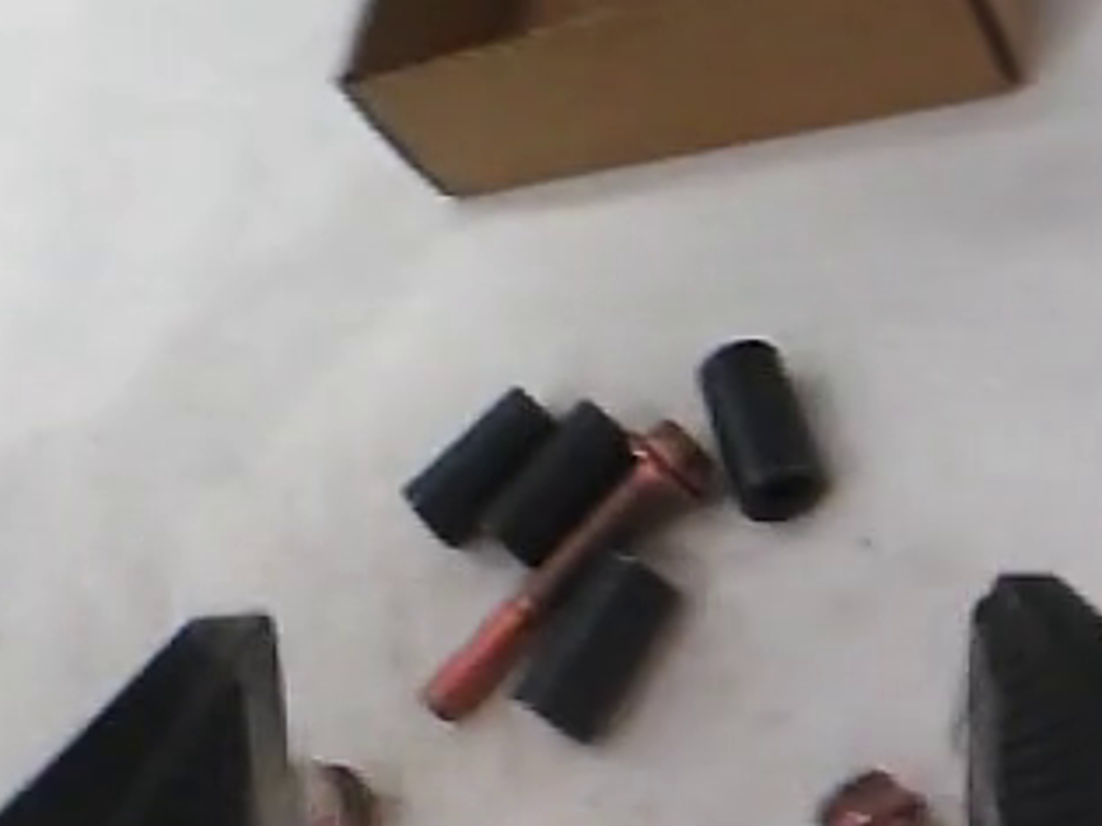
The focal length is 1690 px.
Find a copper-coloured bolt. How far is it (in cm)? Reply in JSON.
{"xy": [337, 799], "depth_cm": 33.1}
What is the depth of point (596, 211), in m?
0.401
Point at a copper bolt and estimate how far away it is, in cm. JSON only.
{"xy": [673, 474], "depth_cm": 33.3}
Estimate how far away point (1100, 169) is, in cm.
34.0
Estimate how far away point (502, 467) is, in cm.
35.3
